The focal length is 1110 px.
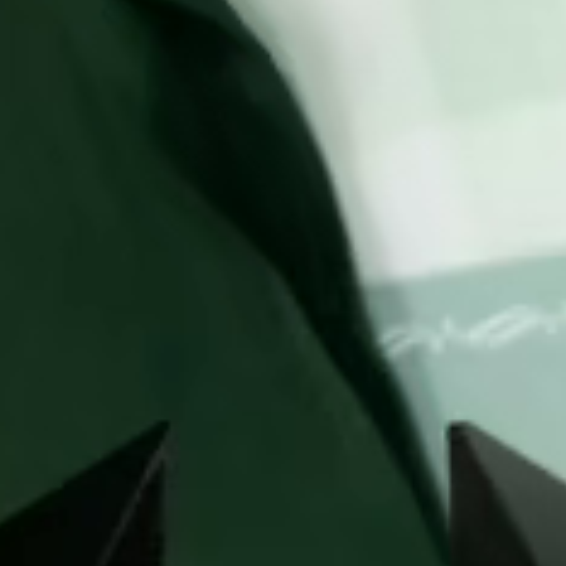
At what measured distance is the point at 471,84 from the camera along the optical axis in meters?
0.299

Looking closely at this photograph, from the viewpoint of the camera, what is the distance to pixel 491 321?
31.9 cm

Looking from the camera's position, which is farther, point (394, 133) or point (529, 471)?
point (394, 133)

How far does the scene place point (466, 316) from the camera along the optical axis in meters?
0.323

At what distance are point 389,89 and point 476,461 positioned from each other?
159mm

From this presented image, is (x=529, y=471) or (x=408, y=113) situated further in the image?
(x=408, y=113)

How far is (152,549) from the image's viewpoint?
0.181 m

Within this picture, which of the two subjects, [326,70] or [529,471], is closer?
[529,471]

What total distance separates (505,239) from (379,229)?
0.039 m

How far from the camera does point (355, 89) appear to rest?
317mm

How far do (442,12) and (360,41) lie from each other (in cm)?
2.7

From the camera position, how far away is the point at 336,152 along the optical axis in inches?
12.87

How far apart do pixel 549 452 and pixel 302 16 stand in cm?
14.5

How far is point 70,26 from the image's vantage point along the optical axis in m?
0.308

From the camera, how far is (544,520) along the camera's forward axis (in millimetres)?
151

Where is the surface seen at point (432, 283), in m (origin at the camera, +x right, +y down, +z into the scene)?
(0.044, 0.000, 0.326)

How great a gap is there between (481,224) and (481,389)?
0.167ft

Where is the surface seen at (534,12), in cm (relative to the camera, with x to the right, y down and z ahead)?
(6.6, -7.1, 28.5)

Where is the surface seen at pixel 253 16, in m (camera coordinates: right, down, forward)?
(-0.008, -0.078, 0.321)

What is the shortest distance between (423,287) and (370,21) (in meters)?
0.079

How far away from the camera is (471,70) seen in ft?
0.976
